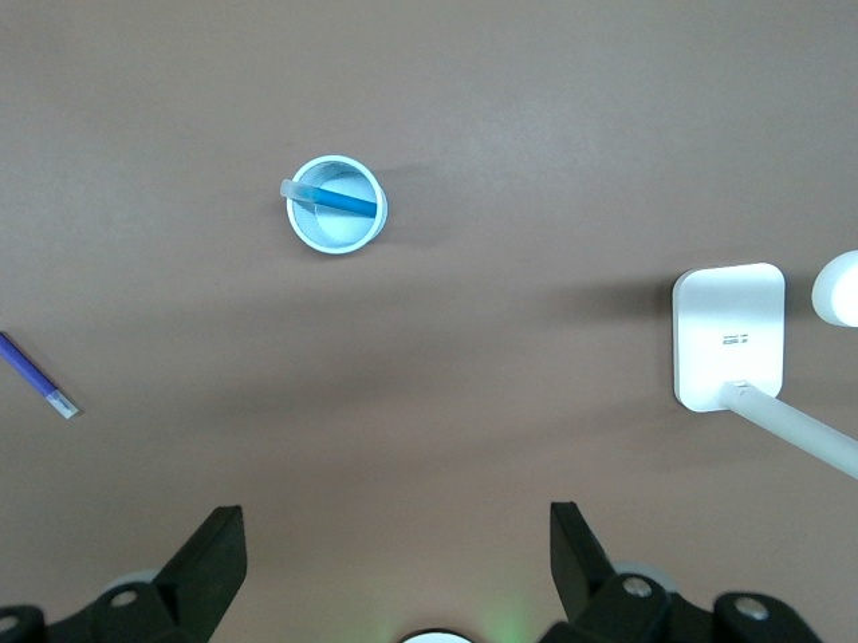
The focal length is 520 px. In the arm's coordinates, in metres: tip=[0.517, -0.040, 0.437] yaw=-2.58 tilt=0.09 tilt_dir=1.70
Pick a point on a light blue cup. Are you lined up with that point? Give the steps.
Light blue cup: at (331, 231)
Where the gripper would land: (433, 298)
Error right in the picture ≈ -0.109 m
Error up in the picture ≈ 0.078 m
Picture right, in the arm's axes = (cos(yaw), sin(yaw)) = (cos(-2.58), sin(-2.58)) = (-0.846, -0.533)
Picture up, in the arm's axes = (-sin(yaw), cos(yaw)) = (0.533, -0.846)
Move = error right × picture right + error up × picture up = -0.109 × (-0.846, -0.533) + 0.078 × (0.533, -0.846) = (0.134, -0.008) m
New position = tip + move = (0.517, -0.040) + (0.134, -0.008) = (0.651, -0.048) m
Length of the move = √(0.134² + (-0.008)²) = 0.134 m
Lined up (within 0.02 m)? 0.134 ≥ 0.02, so no
